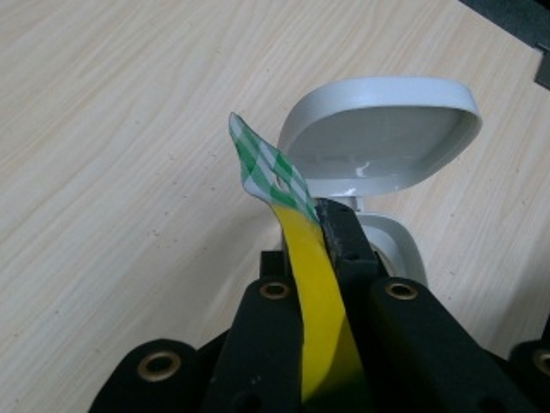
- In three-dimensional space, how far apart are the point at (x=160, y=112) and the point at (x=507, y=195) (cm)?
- About 30.5 cm
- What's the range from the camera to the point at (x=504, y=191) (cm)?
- About 32.3 cm
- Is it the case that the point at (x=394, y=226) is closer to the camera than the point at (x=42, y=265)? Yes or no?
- Yes
